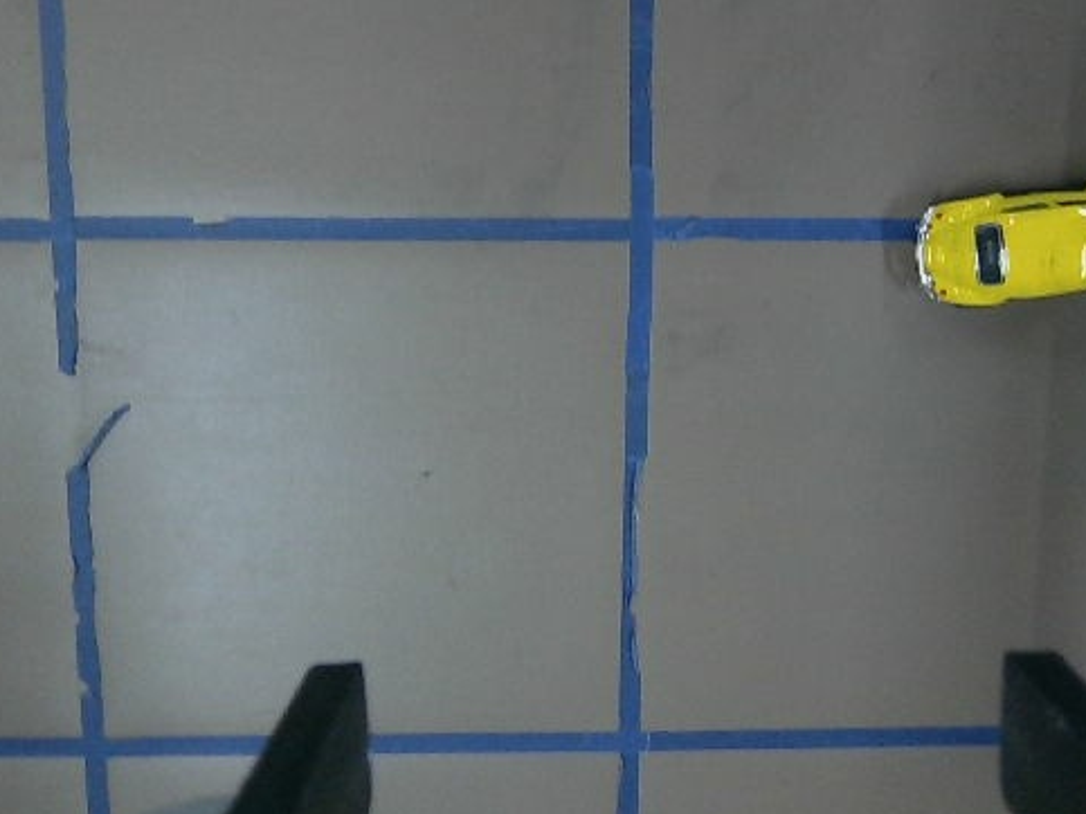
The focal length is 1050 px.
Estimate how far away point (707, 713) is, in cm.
48.8
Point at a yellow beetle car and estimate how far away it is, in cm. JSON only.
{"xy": [992, 248], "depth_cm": 42.6}
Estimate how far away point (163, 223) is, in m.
0.446
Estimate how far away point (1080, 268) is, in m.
0.424
